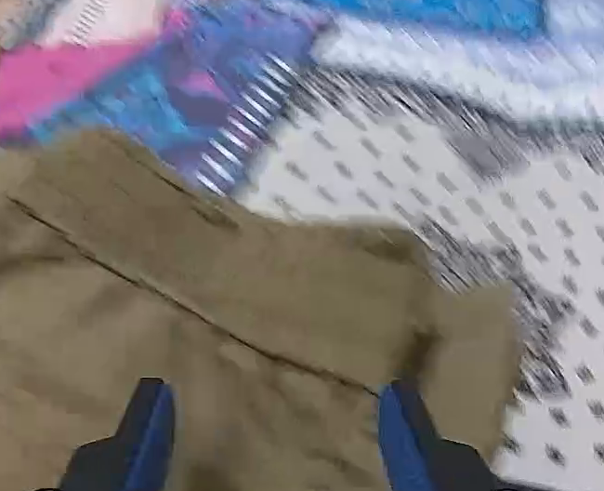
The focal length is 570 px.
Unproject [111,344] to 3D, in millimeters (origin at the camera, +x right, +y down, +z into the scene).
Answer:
(-61, 32, 175)

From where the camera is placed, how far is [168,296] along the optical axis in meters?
0.186

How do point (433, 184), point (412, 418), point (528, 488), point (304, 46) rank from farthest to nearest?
point (304, 46) → point (433, 184) → point (528, 488) → point (412, 418)

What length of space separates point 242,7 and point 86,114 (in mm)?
135

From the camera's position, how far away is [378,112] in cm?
30.7

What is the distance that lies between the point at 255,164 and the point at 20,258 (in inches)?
4.94

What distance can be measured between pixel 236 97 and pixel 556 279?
0.197 metres

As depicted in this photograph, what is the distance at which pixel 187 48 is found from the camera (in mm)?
360

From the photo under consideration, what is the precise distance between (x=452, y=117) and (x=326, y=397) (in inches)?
7.90

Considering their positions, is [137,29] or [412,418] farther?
[137,29]

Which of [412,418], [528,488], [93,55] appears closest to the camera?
[412,418]

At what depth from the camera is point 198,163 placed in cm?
28.5

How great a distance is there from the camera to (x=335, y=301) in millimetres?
175

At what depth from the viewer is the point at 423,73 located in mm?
324

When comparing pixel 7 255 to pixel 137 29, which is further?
pixel 137 29

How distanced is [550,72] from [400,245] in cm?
23.2

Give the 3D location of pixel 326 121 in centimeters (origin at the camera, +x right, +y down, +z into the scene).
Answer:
(1.3, -6.7, 30.3)

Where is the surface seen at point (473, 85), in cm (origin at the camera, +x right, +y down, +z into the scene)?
(10.3, -9.6, 32.3)

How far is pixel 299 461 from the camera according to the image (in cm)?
15.2

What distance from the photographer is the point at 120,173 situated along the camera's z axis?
217mm

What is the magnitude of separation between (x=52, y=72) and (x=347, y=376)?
0.539m

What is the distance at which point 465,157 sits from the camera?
0.957 feet

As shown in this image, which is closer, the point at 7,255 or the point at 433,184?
the point at 7,255
